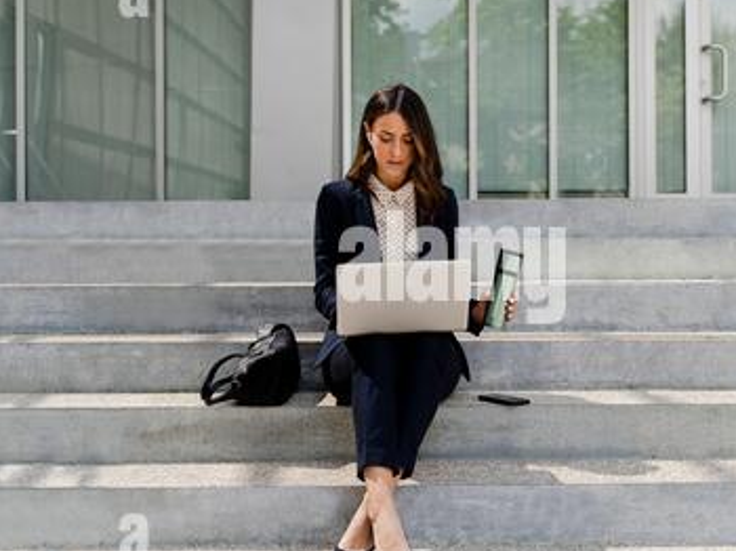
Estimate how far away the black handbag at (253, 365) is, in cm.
324.6
